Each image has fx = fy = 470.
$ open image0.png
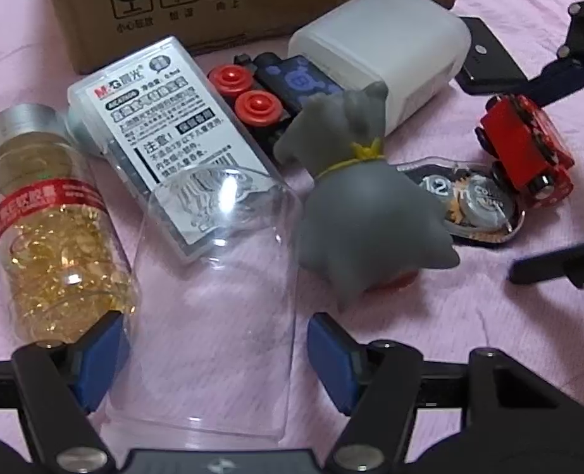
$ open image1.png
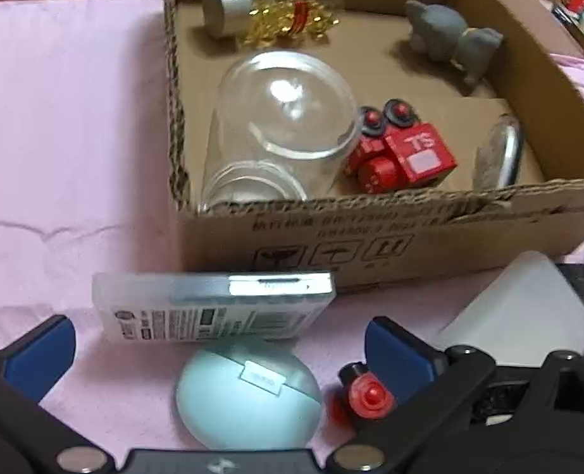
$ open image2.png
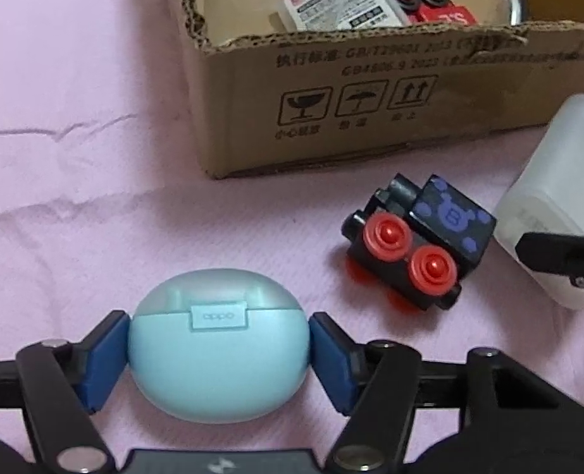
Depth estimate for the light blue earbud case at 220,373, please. ~13.2 centimetres.
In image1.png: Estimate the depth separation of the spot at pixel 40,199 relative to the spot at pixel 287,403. ~4.3 centimetres.
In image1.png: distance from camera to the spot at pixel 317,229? ~17.0 centimetres.
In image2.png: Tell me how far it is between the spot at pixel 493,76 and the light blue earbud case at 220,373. ~16.5 centimetres.
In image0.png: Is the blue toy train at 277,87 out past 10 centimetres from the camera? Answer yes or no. Yes.
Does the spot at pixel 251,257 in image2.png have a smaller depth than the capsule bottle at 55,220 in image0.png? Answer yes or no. No.
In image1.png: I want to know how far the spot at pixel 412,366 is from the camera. ~11.5 centimetres.
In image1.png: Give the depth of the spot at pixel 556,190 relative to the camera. ~19.0 centimetres.
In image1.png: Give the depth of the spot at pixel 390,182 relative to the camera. ~23.4 centimetres.
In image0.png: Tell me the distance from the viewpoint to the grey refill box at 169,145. ~17.7 centimetres.
